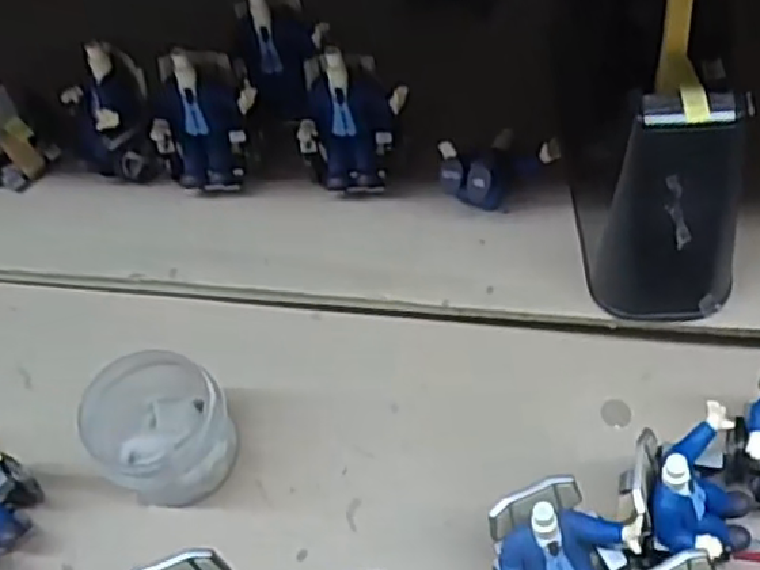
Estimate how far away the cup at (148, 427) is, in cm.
36.0
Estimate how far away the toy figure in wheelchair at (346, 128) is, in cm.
40.8
